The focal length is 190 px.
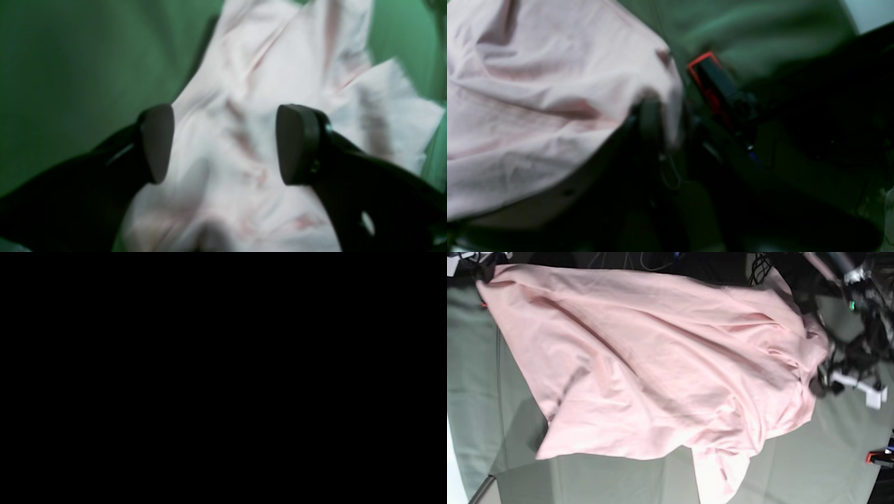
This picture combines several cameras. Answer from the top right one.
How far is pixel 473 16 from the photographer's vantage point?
221 mm

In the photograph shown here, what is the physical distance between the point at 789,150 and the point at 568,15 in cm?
26.9

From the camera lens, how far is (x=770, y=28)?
187mm

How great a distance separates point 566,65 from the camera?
20.2 centimetres

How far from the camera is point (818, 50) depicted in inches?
7.02

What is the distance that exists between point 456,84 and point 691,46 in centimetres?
26.8

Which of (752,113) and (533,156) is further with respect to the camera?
(533,156)

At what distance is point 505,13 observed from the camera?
0.215m

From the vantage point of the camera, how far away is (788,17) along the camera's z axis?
0.600ft

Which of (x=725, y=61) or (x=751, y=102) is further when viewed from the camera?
(x=725, y=61)

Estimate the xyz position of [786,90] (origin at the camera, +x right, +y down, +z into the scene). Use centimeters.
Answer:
(11.1, -3.4, 18.3)

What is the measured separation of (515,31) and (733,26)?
0.796ft

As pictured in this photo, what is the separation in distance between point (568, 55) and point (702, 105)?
5.95 inches

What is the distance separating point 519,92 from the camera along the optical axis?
0.199 m

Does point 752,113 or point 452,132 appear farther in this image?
point 452,132

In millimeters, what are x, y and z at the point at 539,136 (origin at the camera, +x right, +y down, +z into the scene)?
(-134, 10, 194)

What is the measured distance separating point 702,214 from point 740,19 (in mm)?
195

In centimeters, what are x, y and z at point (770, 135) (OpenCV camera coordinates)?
(9.5, 0.9, 18.4)

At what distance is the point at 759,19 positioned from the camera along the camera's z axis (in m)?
0.189

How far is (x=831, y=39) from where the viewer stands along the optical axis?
0.177 metres
